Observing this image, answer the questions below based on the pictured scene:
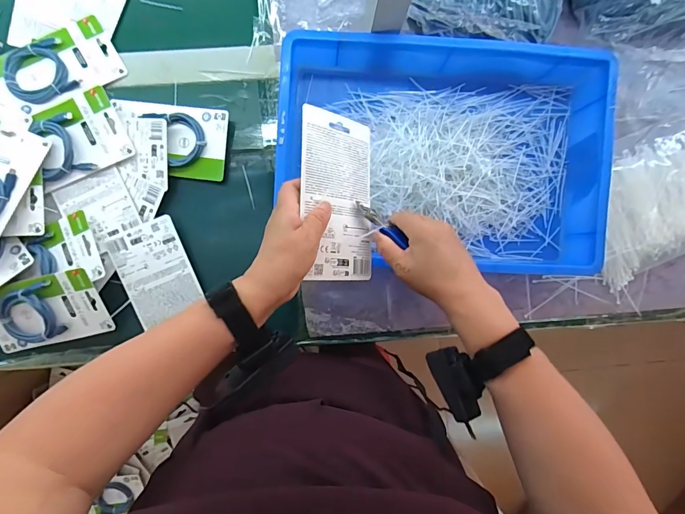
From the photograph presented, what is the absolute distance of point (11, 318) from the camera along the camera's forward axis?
0.532 metres

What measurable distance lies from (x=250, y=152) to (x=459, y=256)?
348 mm

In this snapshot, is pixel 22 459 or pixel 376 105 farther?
pixel 376 105

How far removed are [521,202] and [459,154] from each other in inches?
4.58

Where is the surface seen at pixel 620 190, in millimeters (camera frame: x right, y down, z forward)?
(392, -94, 557)

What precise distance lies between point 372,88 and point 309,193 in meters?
0.252

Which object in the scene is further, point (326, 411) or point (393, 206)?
point (393, 206)

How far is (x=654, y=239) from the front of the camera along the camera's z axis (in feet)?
1.818

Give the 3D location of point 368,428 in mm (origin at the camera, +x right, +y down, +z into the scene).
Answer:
(21, 141, 320)

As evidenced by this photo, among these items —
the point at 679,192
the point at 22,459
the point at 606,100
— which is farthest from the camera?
the point at 679,192

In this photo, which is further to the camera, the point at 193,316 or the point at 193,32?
the point at 193,32

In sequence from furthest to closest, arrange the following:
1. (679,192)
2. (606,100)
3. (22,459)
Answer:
(679,192), (606,100), (22,459)

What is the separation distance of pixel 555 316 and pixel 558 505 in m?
0.335

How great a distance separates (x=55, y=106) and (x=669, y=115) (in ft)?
2.857

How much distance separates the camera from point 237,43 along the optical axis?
0.570 m

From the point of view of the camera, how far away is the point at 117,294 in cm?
54.0

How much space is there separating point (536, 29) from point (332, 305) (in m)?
0.463

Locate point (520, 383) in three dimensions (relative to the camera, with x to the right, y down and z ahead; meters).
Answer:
(0.157, 0.111, 0.347)

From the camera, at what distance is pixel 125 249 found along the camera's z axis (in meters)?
0.544

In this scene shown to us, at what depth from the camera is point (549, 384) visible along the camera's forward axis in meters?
0.343

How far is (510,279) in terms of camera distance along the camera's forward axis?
1.900 feet

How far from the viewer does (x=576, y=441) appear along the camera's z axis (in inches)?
12.52

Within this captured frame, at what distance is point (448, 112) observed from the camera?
55.2cm
